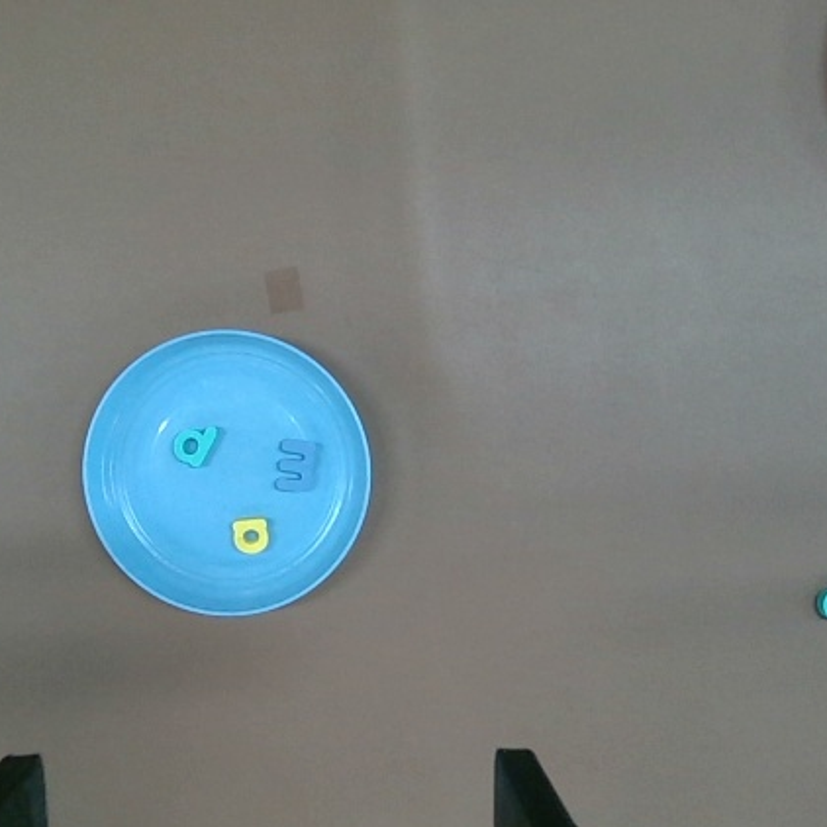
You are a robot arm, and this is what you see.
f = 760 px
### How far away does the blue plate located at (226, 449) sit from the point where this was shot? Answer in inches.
21.3 in.

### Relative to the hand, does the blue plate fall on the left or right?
Left.

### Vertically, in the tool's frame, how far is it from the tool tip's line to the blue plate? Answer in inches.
Up by 2.0 in.

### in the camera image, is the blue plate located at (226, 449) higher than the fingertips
Yes.

